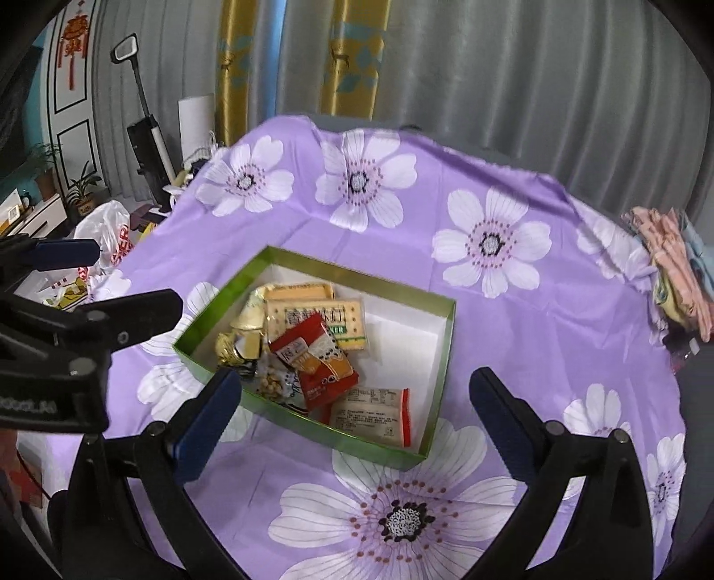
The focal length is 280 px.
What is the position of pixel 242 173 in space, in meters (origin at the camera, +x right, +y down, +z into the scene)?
(-0.291, -0.296, 0.598)

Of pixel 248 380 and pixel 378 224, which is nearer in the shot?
pixel 248 380

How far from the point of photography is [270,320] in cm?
26.9

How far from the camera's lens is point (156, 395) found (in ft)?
0.818

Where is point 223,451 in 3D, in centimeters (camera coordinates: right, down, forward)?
(-14.1, 16.7, 22.5)

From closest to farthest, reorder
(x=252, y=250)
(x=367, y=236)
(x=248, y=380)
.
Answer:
(x=248, y=380) → (x=252, y=250) → (x=367, y=236)

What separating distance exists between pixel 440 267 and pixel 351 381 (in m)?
0.316

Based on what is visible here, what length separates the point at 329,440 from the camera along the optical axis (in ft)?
0.741

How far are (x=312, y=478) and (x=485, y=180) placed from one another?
1.801 ft

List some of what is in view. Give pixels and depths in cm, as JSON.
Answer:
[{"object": "green box", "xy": [356, 277], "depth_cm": 35.3}, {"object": "flat white-and-red packet", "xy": [375, 413], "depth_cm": 26.8}, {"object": "red packet", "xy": [317, 357], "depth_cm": 24.9}, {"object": "cracker packet", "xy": [326, 315], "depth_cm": 28.1}, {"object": "stick vacuum", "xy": [147, 147], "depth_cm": 86.5}]

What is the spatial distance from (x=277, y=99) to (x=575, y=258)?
1.087 m

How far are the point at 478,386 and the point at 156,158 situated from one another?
1.490 metres

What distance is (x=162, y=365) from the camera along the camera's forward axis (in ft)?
0.919

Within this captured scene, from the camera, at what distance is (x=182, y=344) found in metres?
0.247

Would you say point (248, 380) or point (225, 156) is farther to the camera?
point (225, 156)

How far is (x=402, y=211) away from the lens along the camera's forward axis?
1.766 ft

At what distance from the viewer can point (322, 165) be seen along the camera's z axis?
1.786 ft

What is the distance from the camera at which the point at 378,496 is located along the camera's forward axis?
212mm
